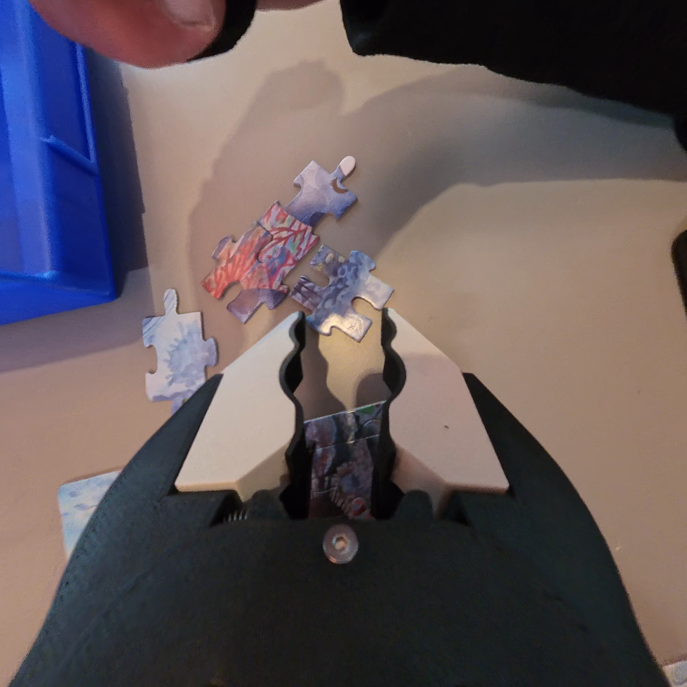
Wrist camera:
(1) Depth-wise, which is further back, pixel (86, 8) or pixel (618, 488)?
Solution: Pixel (618, 488), I'd say.
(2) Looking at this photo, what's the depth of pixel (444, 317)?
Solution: Around 6.0 in.
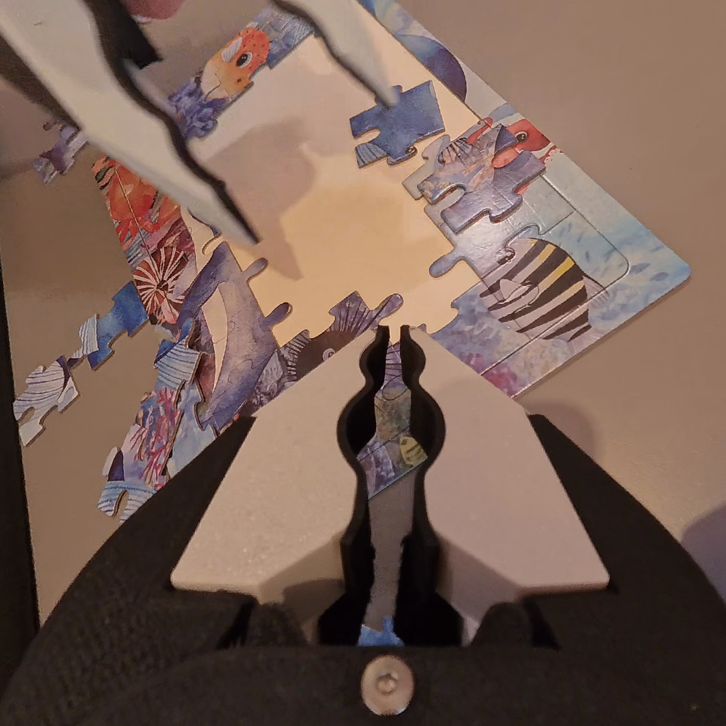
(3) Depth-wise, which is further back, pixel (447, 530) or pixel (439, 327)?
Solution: Pixel (439, 327), I'd say.
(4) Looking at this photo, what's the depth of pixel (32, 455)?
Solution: Around 10.9 in.
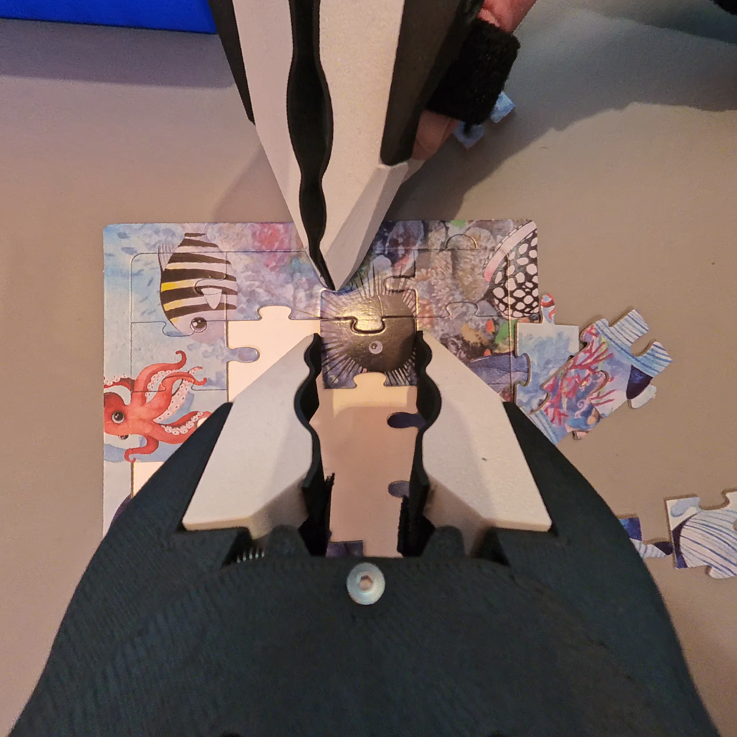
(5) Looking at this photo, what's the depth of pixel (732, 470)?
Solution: Around 6.2 in.
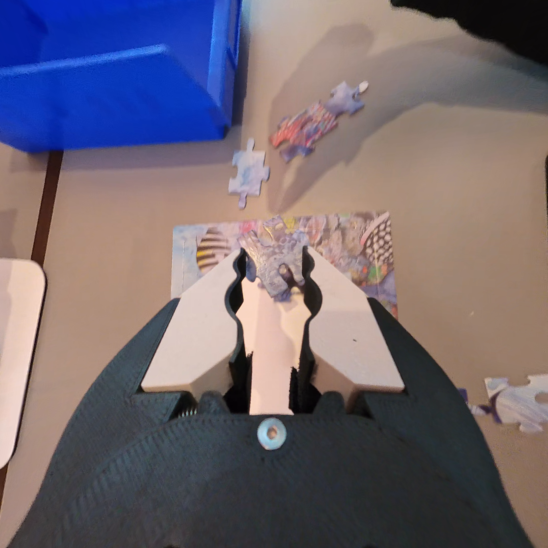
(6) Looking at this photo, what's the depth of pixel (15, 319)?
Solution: Around 10.2 in.
